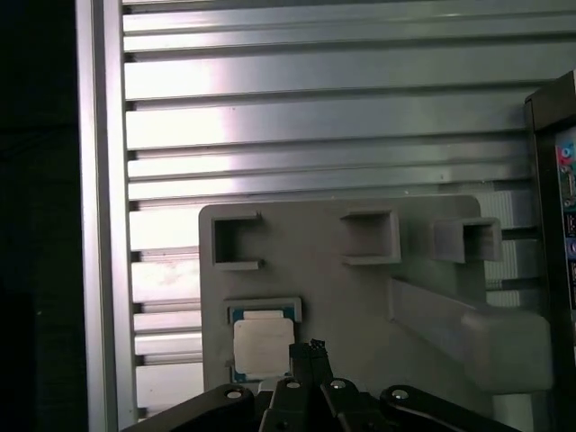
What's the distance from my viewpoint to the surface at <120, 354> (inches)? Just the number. 10.7
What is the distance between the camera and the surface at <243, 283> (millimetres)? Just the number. 270
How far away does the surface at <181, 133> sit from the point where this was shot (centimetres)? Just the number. 28.2
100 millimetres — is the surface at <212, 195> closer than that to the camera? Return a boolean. False
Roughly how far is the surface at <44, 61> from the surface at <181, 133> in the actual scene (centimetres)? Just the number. 116.8
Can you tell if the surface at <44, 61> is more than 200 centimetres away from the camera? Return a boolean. False
